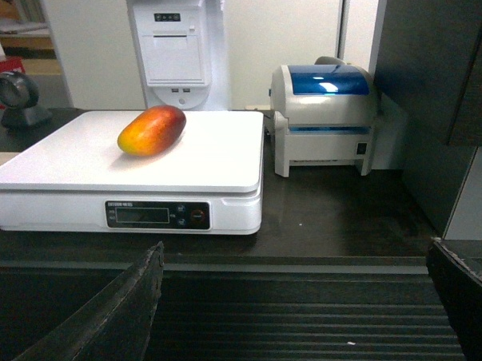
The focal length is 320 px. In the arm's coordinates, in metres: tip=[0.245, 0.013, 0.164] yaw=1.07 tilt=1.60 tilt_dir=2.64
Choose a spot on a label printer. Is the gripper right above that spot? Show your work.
Label printer: at (324, 119)
Spot straight below the gripper: below the image
Offset right in the image ≈ 0.086 m
Offset up in the image ≈ 0.431 m
Image right, in the arm's axes = (cos(yaw), sin(yaw)) = (cos(1.07), sin(1.07)) = (0.480, 0.877)
Image up, in the arm's axes = (-sin(yaw), cos(yaw)) = (-0.877, 0.480)
Move = offset right · image right + offset up · image up = 0.086 · (0.480, 0.877) + 0.431 · (-0.877, 0.480) = (-0.337, 0.282) m
Goal = tip + move = (0.245, 0.013) + (-0.337, 0.282) = (-0.092, 0.295) m
Distance to move = √((-0.337)² + 0.282²) = 0.439 m
Lined up (within 0.02 m)? 0.439 ≥ 0.02, so no
